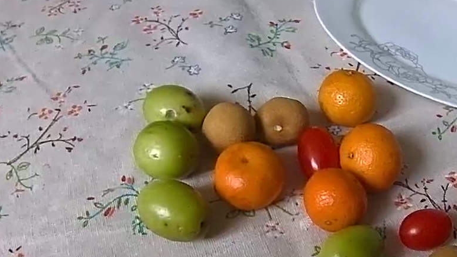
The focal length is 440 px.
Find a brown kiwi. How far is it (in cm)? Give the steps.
Location: (281, 117)
Edges: (260, 127), (308, 113)
Size in the image = sqrt((308 - 260)**2 + (127 - 113)**2) = 50 px
True size ~ 2.6 cm
Depth = focal length * true size / size in the image = 440 * 2.6 / 50 = 22.9 cm
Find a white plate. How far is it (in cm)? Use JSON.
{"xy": [432, 29], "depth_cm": 30.8}
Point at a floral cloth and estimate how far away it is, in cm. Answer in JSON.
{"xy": [12, 219], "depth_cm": 20.4}
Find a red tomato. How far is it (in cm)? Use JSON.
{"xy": [425, 230], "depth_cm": 19.2}
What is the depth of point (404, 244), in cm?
19.7
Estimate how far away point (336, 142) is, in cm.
24.0
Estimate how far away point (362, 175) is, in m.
0.21
